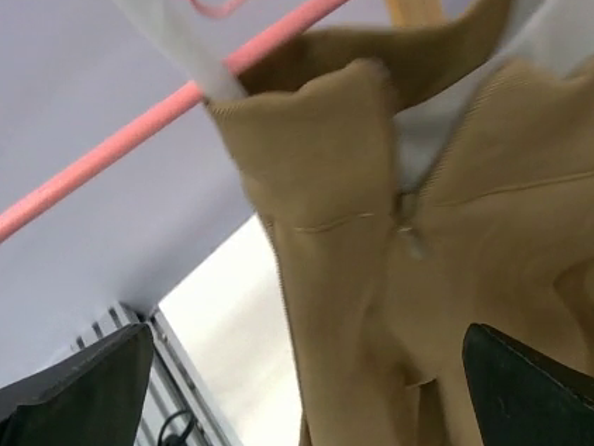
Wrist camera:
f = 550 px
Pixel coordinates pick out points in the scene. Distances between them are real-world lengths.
> how far is it the spot at pixel x=166, y=66 to the spot at pixel x=163, y=349
331 mm
> which of the spot at pixel x=137, y=241 and the spot at pixel x=166, y=66 does the camera see from farther away
the spot at pixel x=137, y=241
> Looking at this photo, is the spot at pixel x=96, y=100 farther from the camera than the spot at pixel x=59, y=331? (Y/N)
N
> Tell me how far into the scene the spot at pixel x=163, y=349 sits, measured from the camera.
674 mm
> camera to the spot at pixel x=147, y=417 distance pls
621 mm
> what is distance of the spot at pixel x=169, y=291 to the camera
708 mm
